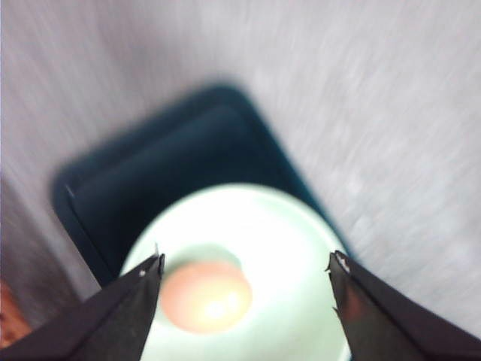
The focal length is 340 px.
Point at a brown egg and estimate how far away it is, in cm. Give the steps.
Location: (206, 296)
Edges: (205, 262), (205, 332)
Size in pixels = 332 - 262 = 70 px
True size ~ 4.7 cm
Distance from the camera = focal length * true size / size in pixels = 340 * 4.7 / 70 = 22.8 cm
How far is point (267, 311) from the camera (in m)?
0.26
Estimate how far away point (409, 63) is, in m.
0.32
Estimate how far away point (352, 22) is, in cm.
31.7
